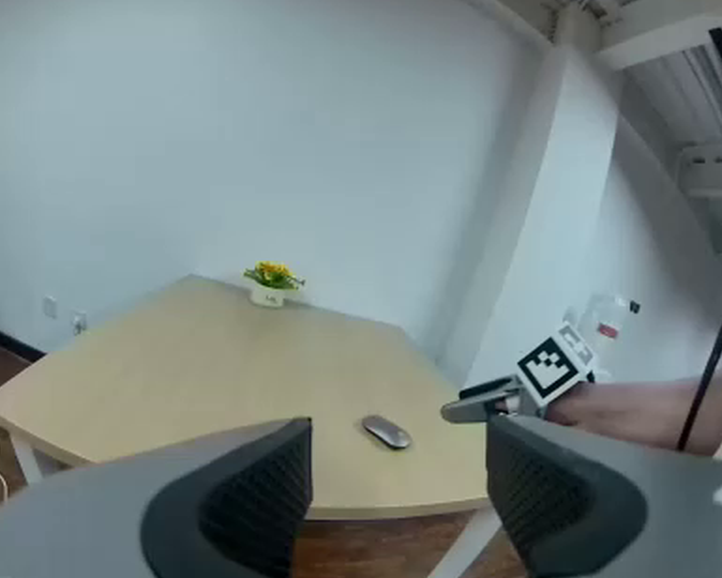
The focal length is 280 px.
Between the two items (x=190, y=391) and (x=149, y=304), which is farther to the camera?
(x=149, y=304)

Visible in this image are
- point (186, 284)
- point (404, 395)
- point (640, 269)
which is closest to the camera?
point (404, 395)

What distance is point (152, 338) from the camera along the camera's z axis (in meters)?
0.610

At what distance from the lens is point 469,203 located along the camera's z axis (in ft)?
4.365

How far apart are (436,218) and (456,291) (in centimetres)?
40.2

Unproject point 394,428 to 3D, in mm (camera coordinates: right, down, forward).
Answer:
(63, 286, 539)

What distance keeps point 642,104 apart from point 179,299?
322.1 centimetres

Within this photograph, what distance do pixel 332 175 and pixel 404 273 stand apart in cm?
55.2

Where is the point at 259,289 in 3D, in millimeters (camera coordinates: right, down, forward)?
(-385, 4, 1069)

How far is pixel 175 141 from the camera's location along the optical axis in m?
1.014

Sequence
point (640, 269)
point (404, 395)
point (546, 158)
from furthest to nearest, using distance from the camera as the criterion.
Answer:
point (640, 269) > point (546, 158) > point (404, 395)

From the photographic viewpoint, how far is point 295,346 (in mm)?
838

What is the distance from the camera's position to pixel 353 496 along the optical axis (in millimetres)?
373

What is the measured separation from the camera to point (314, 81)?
3.510 ft

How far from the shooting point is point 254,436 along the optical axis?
0.082 meters

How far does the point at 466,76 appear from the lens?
46.28 inches

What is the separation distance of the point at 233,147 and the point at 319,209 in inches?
17.45

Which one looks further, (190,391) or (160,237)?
(160,237)

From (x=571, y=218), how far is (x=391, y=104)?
1088 mm

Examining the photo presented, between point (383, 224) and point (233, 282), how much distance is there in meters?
0.704

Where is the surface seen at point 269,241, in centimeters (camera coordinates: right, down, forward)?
(-39.0, -20.1, 118.5)

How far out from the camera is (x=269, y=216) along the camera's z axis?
1.163 metres

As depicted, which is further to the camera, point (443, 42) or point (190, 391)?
point (443, 42)
